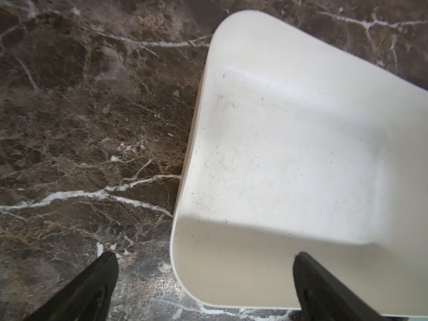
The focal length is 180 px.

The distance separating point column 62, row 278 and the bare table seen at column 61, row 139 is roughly 0.140 meters.
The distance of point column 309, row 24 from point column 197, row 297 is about 0.374 meters.
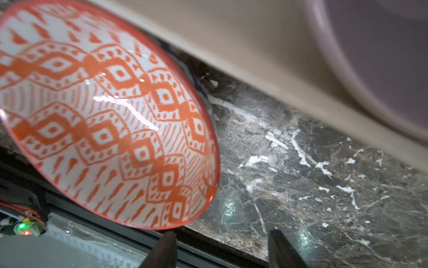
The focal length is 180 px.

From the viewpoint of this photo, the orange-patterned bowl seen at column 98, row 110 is 0.130 meters away.
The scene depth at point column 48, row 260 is 0.350 meters.
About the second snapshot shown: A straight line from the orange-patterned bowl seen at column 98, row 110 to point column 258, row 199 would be 0.144 meters long.
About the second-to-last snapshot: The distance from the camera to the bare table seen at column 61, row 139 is 0.188 meters.
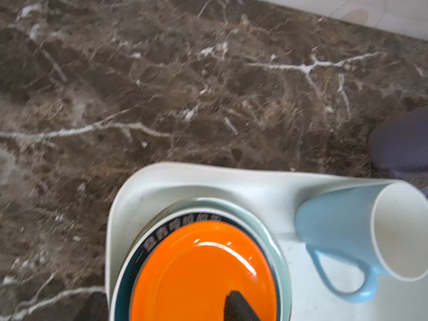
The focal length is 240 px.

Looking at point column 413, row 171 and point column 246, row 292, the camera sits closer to point column 246, row 292.
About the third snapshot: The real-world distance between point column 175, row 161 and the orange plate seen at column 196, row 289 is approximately 0.132 meters.
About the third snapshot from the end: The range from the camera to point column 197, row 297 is 0.150 meters.
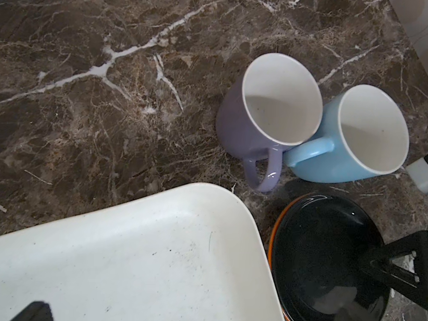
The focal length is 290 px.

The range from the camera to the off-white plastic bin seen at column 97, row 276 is 0.262 meters.
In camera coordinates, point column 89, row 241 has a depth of 0.266 meters.
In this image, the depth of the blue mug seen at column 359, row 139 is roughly 0.336 meters.
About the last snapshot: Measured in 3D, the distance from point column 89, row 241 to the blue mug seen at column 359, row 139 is 0.305 meters.
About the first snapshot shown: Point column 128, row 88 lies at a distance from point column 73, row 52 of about 0.068 meters.
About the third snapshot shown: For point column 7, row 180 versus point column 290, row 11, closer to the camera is point column 7, row 180.
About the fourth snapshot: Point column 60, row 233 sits 0.239 meters from the camera.
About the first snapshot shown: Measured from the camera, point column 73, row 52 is 0.194 meters away.
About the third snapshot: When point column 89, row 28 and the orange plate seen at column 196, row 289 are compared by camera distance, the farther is point column 89, row 28.
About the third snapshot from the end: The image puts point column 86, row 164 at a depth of 0.132 meters.
